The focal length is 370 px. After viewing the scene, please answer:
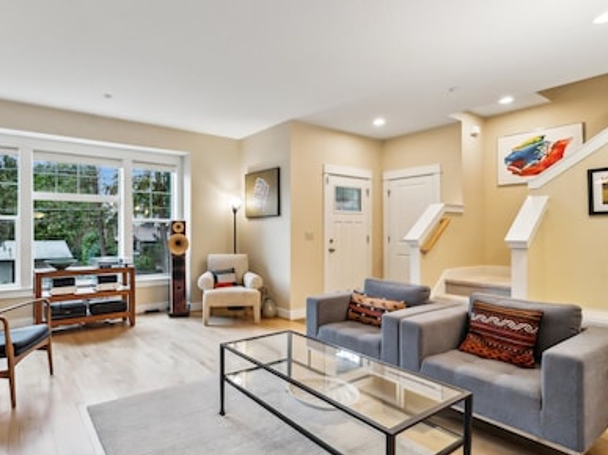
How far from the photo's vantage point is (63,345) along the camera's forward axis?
3.30 meters

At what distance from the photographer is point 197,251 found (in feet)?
17.0

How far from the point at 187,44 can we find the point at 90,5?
766mm

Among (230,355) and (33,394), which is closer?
(33,394)

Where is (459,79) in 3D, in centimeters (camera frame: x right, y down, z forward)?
(140, -143, 389)

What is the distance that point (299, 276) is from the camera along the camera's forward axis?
4946 mm

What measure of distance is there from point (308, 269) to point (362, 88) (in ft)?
7.70

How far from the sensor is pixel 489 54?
339 centimetres

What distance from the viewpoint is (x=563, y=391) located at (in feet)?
6.42

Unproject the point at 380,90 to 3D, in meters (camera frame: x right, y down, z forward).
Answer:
(0.72, -1.42, 4.00)

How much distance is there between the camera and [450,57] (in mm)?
3371

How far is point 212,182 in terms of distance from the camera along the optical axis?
17.6ft

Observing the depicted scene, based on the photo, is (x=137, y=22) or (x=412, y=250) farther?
(x=412, y=250)

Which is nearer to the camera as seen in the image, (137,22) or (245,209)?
(137,22)

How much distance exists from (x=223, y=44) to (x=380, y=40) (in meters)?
1.20

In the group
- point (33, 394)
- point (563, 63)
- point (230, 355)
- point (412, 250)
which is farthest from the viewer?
point (412, 250)

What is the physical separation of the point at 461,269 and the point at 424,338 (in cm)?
289

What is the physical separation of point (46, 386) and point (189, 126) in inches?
141

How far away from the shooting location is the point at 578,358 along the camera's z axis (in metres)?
1.94

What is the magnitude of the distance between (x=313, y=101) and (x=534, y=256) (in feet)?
8.56

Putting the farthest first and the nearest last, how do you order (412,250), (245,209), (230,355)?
(245,209) > (412,250) > (230,355)

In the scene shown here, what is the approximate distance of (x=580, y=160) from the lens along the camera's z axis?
12.9ft

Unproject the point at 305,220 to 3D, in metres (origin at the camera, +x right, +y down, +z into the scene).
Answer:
(-0.05, -0.10, 5.01)
